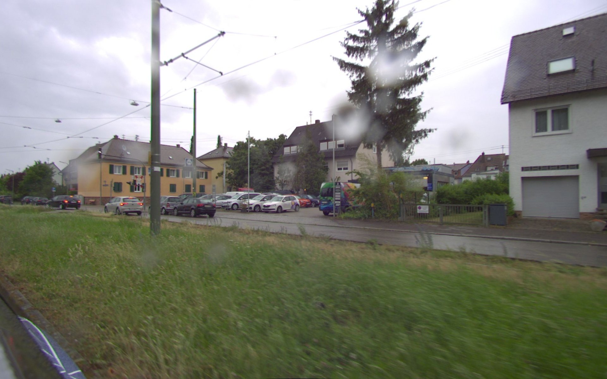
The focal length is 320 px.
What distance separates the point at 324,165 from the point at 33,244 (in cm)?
4001

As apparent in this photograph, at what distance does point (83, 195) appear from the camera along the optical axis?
5267cm

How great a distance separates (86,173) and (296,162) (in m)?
34.9

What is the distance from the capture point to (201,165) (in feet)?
208

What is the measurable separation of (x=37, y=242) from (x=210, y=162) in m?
66.6

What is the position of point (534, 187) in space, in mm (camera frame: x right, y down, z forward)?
(12394, -74, 16611)

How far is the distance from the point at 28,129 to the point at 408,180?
85.6ft

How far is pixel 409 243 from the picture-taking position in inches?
394

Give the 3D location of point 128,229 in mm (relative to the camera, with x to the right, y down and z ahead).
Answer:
(-5267, 1226, 9731)

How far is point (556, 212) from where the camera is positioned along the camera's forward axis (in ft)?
52.5

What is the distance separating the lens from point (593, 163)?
48.8ft

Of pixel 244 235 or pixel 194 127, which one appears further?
pixel 194 127

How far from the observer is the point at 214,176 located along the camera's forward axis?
71463 mm

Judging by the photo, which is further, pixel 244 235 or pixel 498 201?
pixel 498 201

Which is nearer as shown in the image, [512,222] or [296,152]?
[512,222]

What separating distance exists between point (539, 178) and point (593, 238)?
19.8 feet

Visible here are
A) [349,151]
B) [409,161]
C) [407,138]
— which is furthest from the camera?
[409,161]

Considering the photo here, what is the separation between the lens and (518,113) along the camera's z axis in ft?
55.2

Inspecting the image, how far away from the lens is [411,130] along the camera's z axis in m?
17.9

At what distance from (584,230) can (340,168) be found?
34870 mm

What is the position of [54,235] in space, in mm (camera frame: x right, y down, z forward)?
(-6418, 1200, 8287)

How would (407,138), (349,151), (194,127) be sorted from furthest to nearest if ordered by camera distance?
(349,151)
(194,127)
(407,138)

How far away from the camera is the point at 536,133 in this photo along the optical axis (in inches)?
645
